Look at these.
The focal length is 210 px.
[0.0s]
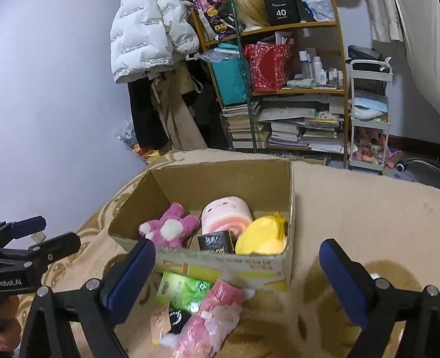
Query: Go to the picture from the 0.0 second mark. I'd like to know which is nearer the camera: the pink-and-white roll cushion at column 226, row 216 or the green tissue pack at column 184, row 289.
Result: The green tissue pack
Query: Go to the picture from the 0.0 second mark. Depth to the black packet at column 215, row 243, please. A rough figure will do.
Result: About 27 cm
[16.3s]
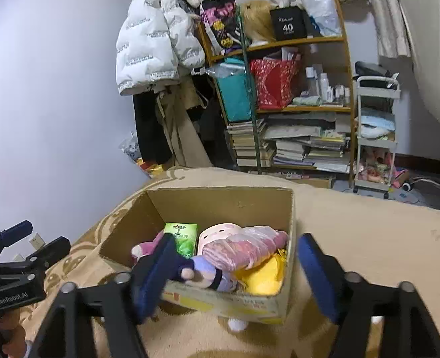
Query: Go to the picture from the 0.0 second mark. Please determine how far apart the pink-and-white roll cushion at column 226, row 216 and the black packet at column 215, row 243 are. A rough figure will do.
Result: About 4 cm
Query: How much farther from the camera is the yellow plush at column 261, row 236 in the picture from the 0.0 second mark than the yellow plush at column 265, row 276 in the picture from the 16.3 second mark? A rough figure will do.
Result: 4 cm
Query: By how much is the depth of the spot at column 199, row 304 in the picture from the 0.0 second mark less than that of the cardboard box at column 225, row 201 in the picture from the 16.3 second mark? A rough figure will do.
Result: 7 cm
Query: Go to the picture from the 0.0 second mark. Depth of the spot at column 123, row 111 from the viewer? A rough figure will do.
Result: About 120 cm
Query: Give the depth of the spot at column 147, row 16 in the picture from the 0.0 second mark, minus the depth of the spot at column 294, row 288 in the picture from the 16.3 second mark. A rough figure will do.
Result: 44 cm
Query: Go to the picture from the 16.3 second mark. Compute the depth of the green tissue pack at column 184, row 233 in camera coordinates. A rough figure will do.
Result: About 30 cm
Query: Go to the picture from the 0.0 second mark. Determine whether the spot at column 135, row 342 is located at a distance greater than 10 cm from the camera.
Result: Yes
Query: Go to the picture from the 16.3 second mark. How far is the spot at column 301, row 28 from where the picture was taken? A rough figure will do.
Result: About 67 cm
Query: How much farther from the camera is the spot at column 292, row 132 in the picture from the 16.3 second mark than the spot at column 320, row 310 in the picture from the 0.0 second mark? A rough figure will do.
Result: 79 cm
